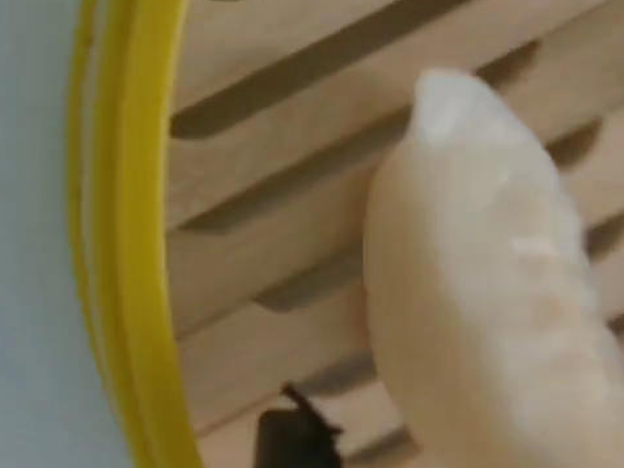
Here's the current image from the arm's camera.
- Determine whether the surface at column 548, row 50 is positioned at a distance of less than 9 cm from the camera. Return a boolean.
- False
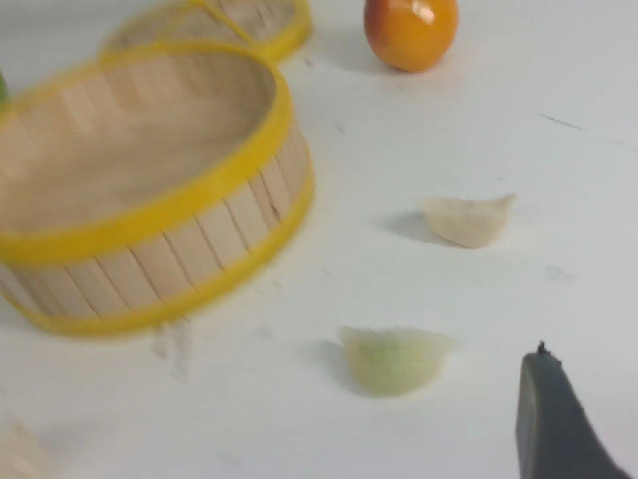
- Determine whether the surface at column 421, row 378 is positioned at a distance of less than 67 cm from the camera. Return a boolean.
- True
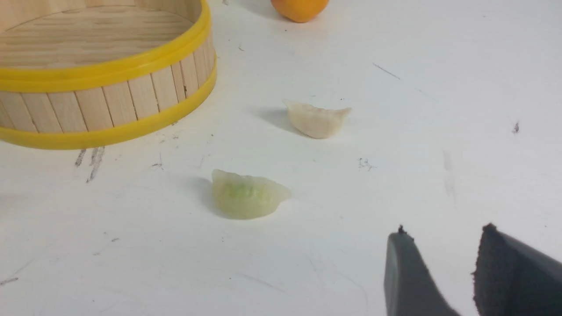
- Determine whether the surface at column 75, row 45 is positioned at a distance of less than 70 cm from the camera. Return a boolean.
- True
